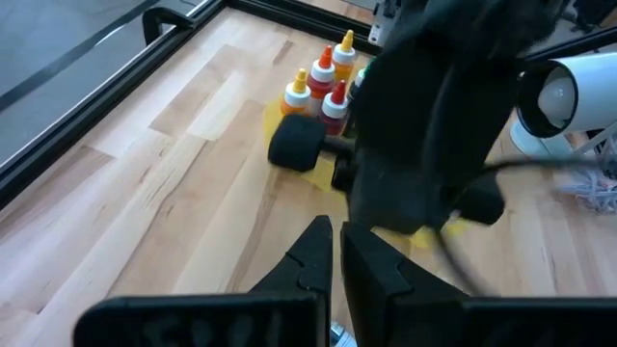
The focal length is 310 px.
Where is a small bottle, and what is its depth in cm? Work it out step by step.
Position in the image: (294, 102)
Endpoints: (286, 89), (310, 96)
Size in pixels = √((310 − 286)² + (96 − 89)²) = 25 px
Physical size ≈ 2.7 cm
Distance = focal length × physical size ÷ size in pixels = 310 × 2.7 ÷ 25 = 33.5 cm
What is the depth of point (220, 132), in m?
0.408
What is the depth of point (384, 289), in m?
0.063
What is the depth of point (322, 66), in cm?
36.9
